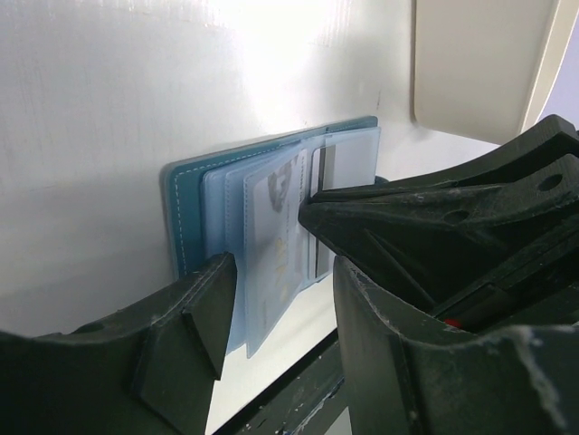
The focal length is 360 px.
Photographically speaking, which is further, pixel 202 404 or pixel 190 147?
pixel 190 147

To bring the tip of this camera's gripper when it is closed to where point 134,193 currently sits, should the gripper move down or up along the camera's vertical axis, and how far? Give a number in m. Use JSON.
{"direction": "up", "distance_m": 0.024}

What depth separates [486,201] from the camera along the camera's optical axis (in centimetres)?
12.9

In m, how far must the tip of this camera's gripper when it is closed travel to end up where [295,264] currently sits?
0.054

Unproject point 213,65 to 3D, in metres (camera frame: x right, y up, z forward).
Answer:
(-0.029, 0.055, 0.128)

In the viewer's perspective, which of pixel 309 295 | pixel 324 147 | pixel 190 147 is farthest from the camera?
pixel 309 295

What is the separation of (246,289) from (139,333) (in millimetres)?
107

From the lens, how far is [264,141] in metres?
0.160

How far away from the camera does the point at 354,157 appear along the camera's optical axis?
0.217m

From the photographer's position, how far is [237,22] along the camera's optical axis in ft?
0.425

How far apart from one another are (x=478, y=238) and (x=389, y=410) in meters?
0.088

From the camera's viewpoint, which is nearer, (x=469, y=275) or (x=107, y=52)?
(x=107, y=52)

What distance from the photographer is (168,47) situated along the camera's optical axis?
0.113 meters

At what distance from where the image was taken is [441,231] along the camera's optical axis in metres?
0.141

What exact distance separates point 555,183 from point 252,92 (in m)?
0.114

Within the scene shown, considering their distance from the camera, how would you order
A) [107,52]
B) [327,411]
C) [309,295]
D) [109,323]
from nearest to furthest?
[109,323] → [107,52] → [309,295] → [327,411]

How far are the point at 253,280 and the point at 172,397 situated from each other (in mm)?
98

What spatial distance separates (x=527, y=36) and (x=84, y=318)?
25.2cm

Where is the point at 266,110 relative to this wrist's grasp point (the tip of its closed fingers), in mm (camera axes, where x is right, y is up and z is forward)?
(-7, 63, 6)

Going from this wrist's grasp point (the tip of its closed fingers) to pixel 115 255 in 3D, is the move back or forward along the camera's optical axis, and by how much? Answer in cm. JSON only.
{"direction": "back", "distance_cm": 2.7}

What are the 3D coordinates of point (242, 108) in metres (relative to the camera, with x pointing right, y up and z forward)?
(-0.021, 0.044, 0.144)

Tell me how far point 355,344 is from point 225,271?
58mm

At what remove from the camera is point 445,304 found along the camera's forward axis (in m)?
0.148

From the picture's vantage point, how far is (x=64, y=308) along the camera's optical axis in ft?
0.375

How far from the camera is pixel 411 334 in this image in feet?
0.222

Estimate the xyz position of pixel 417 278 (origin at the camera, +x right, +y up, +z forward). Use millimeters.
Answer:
(56, -27, 158)

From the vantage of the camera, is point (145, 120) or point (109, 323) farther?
point (145, 120)
